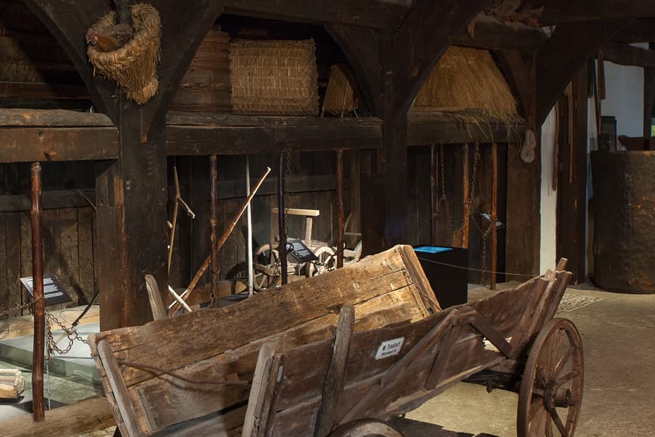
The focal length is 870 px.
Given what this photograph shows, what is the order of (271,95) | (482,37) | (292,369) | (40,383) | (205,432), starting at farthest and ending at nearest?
(482,37) > (271,95) > (40,383) > (205,432) > (292,369)

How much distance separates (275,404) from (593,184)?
24.9 ft

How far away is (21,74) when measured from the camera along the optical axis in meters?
6.42

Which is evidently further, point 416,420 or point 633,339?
point 633,339

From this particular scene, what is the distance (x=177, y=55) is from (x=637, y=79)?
344 inches

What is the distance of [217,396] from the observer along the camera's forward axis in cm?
340

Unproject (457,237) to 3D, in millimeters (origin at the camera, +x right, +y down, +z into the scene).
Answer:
(1476, 215, 10182)

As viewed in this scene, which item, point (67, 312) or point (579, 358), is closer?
point (579, 358)

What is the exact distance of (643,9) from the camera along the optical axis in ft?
24.1

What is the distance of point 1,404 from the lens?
5036mm

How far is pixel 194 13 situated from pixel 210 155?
1315 mm

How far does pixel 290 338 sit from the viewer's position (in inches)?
151

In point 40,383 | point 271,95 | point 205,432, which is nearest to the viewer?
point 205,432

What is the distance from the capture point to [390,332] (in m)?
3.04

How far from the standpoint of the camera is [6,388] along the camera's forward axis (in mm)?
4987

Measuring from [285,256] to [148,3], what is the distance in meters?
2.31

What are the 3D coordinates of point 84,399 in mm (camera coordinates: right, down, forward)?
(-1413, 1050, 4959)

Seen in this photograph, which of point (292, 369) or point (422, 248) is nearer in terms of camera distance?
point (292, 369)

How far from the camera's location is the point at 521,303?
3953mm

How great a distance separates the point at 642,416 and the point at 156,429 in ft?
10.4

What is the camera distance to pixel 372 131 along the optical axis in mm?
6700

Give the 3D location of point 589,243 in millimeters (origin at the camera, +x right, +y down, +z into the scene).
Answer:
(2945, 276, 10208)

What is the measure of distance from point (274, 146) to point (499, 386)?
237 centimetres
